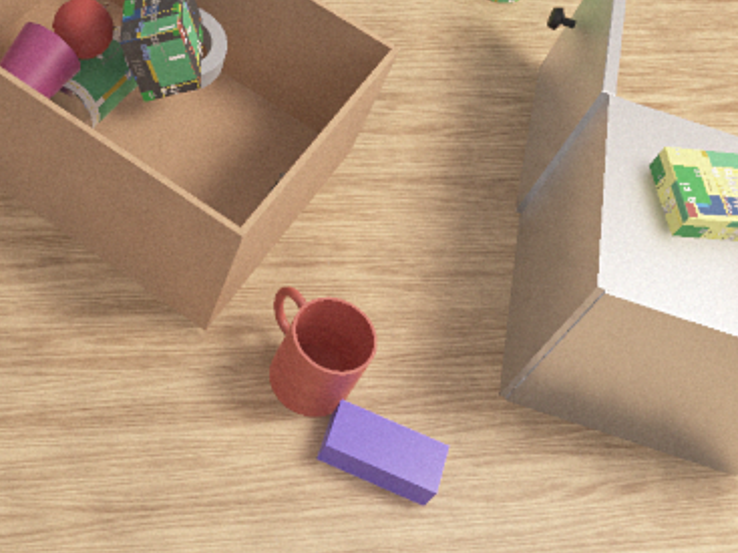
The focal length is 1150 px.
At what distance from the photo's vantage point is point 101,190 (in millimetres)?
1050

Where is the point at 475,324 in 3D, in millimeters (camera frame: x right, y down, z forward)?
(107, 49, 1233)

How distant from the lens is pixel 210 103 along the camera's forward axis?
4.195 ft

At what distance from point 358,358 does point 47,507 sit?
322 millimetres

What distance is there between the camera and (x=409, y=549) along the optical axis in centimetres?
107.7

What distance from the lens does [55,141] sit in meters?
1.034

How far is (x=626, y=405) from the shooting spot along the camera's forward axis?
3.816 feet

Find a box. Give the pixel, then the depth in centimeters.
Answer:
(710, 196), 108.3 centimeters

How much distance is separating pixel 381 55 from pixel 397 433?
37.9 cm

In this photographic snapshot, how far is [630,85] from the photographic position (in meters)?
1.502

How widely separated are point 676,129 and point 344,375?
1.329ft

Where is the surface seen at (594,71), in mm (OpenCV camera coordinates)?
(225, -209, 1215)

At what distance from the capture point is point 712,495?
3.977 feet

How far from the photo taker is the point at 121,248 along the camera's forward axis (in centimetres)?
110.2
